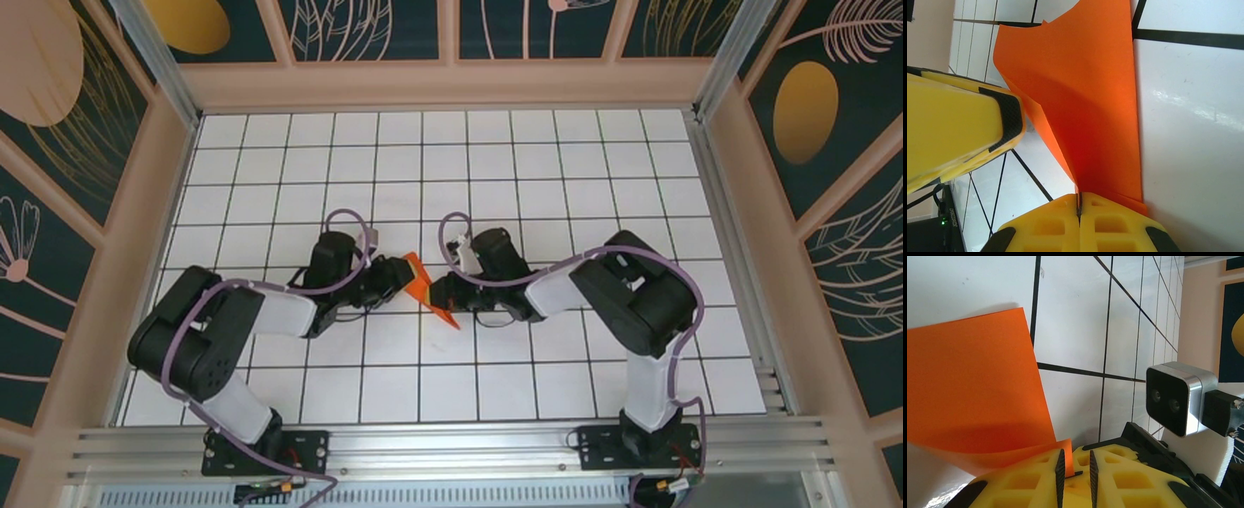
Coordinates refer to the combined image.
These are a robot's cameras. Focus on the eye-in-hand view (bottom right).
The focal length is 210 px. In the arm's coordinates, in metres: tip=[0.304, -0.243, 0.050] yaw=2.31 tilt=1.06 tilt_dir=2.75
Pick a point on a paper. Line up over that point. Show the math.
Paper: pixel (970, 387)
Spot straight below the gripper: (1016, 442)
Offset right in the image: about -0.025 m
Offset up in the image: about 0.032 m
Image right, in the arm's axes = (cos(yaw), sin(yaw)) = (cos(2.31), sin(2.31)) = (-0.674, 0.739)
Image up, in the arm's axes = (-sin(yaw), cos(yaw)) = (-0.739, -0.674)
Move = offset right * image right + offset up * image up = -0.025 * (-0.674, 0.739) + 0.032 * (-0.739, -0.674) = (-0.007, -0.040) m
Target = tip + move = (0.304, -0.243) + (-0.007, -0.040) = (0.297, -0.283) m
Length of the move = sqrt((-0.007)^2 + (-0.040)^2) = 0.041 m
Already lined up (within 0.02 m)? 0.041 >= 0.02, so no
